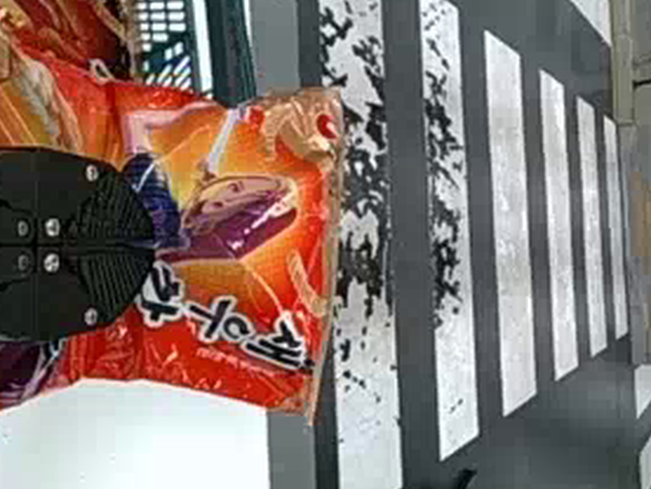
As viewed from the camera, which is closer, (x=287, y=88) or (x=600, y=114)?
(x=287, y=88)

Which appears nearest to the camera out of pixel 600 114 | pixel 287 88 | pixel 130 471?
pixel 130 471

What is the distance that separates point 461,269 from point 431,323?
404 millimetres

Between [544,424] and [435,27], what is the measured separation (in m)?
2.598

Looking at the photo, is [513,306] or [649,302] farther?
[649,302]

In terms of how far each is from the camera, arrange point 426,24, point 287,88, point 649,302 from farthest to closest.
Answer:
1. point 649,302
2. point 426,24
3. point 287,88

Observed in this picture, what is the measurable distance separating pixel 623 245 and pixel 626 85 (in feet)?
5.539

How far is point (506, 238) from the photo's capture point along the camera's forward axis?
3062mm

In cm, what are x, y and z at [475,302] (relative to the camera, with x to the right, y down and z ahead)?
(79.3, 30.5, 271.6)

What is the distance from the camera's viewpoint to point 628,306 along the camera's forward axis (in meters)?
5.479

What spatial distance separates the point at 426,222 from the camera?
7.739ft

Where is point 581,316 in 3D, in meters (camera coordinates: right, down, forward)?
(2.061, 0.579, 4.144)

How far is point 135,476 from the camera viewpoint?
0.460m

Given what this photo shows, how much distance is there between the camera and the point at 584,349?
13.719ft

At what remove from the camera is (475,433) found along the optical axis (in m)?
2.649

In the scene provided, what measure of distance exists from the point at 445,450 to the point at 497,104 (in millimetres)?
1967

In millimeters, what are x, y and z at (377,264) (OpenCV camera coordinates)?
(204, 80, 2046)

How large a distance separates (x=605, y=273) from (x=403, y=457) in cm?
357.0

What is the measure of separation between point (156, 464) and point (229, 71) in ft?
1.190

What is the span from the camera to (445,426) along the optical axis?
241.3 cm

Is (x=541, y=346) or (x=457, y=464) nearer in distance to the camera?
(x=457, y=464)

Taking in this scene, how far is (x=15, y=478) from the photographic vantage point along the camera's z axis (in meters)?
0.386

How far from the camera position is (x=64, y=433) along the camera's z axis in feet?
1.361
